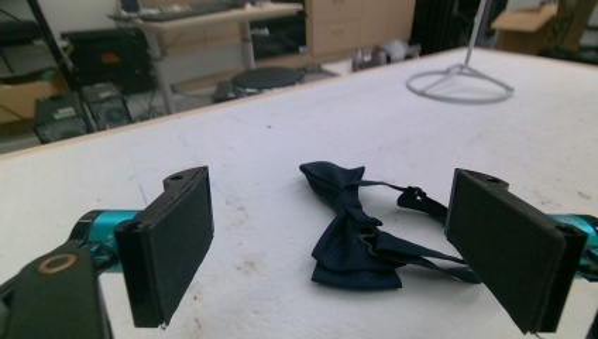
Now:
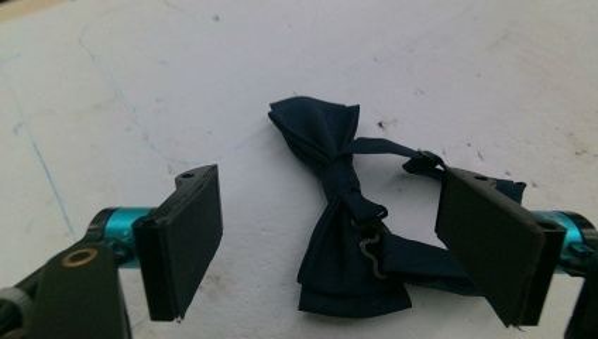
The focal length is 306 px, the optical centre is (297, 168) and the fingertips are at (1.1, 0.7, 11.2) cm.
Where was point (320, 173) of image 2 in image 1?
[333, 201]
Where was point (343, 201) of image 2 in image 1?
[348, 211]
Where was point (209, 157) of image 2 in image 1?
[254, 196]
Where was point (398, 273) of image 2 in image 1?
[388, 251]
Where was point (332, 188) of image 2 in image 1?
[340, 206]
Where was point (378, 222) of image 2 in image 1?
[374, 227]
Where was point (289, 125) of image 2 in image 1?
[313, 171]
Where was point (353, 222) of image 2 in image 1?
[354, 223]
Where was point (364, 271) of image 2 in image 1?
[362, 254]
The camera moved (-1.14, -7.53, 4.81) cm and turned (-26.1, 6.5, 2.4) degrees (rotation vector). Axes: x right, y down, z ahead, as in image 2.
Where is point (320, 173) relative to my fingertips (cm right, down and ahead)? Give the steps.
Match in image 1: (333, 201)
Lens distortion: small
Without the rotation = (333, 201) rotated by (26.1, -6.5, -2.4) degrees = (297, 56)
Disparity in y = 56 - 173 = -117 px
Pixels from centre = 56 - 168 = -112 px
Depth = (focal length × move down - pixels from centre × move ahead) / disparity = (306 × (-7.53) - (-112) × 4.81) / (-117) = (-2304.18 - (-538.72)) / (-117) = -1765.46 / (-117) = 15.1 cm
Right of the camera = (x - centre x) × depth / focal length = (320 - 297) × 15.1 / 306 = 1.1 cm
Down from the camera = (y - centre y) × depth / focal length = (173 - 168) × 15.1 / 306 = 0.2 cm
Offset = (right, down, depth) - fingertips = (1.1, 0.2, 15.1) - (1.1, 0.7, 11.2) = (0.0, -0.5, 3.9) cm
Is that point where the fingertips would close? no
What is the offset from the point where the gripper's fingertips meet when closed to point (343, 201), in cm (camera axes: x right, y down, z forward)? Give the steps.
Match in image 1: (348, 211)
Lens distortion: small
Without the rotation = (348, 211) rotated by (26.1, -6.5, -2.4) degrees = (312, 67)
Disparity in y = 67 - 201 = -134 px
Pixels from centre = 67 - 168 = -101 px
Depth = (focal length × move down - pixels from centre × move ahead) / disparity = (306 × (-7.53) - (-101) × 4.81) / (-134) = (-2304.18 - (-485.81)) / (-134) = -1818.37 / (-134) = 13.6 cm
Right of the camera = (x - centre x) × depth / focal length = (343 - 297) × 13.6 / 306 = 2.0 cm
Down from the camera = (y - centre y) × depth / focal length = (201 - 168) × 13.6 / 306 = 1.5 cm
Offset = (right, down, depth) - fingertips = (2.0, 1.5, 13.6) - (1.1, 0.7, 11.2) = (0.9, 0.8, 2.4) cm
Is that point where the fingertips would close? no
